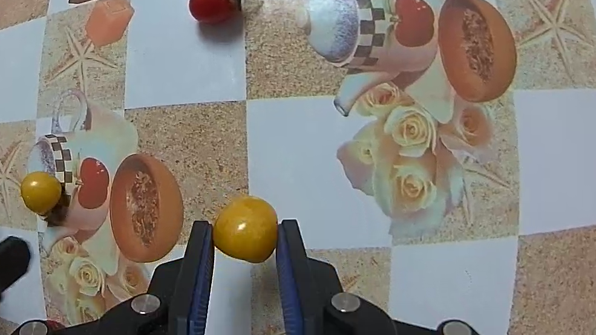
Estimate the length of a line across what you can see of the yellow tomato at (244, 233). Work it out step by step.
Actual span ≈ 2.1 cm
Endpoints: (236, 259), (257, 197)
Apparent span = sqrt((257 - 236)^2 + (259 - 197)^2) = 65 px
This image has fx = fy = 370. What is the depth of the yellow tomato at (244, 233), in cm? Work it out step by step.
Depth = focal length * actual span / apparent span = 370 * 2.1 / 65 = 12.0 cm
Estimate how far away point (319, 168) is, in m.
0.15
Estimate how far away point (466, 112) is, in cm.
14.1
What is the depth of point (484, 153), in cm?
13.7
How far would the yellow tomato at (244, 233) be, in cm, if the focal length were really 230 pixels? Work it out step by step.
Depth = focal length * actual span / apparent span = 230 * 2.1 / 65 = 7.4 cm
